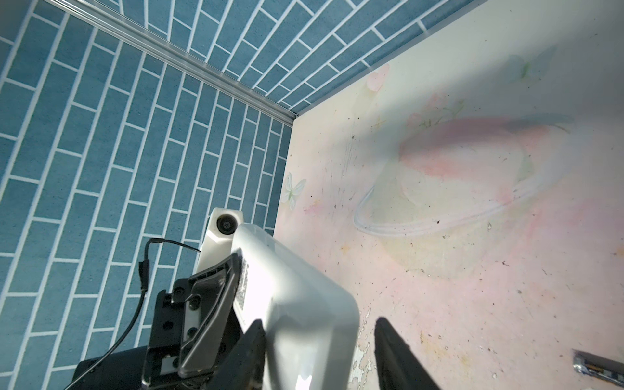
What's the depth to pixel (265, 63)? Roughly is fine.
52 centimeters
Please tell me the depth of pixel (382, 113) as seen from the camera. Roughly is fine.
40 centimeters
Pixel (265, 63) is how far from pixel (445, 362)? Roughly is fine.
61 centimeters
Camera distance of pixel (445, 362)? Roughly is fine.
24 centimeters
